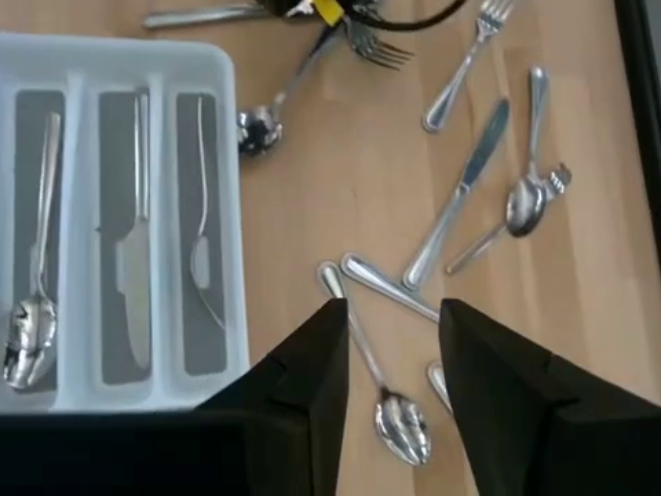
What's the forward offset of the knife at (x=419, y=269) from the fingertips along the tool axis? 27.6 cm
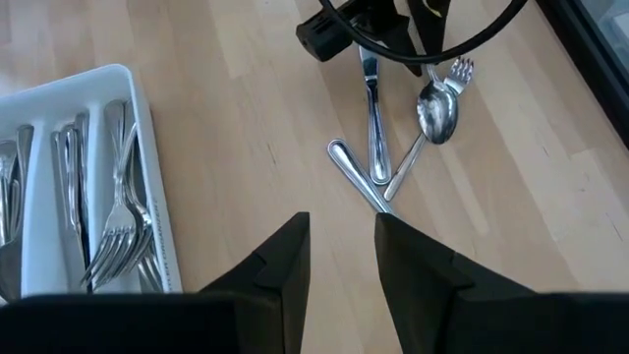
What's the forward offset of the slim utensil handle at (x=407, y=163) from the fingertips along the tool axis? 19.5 cm
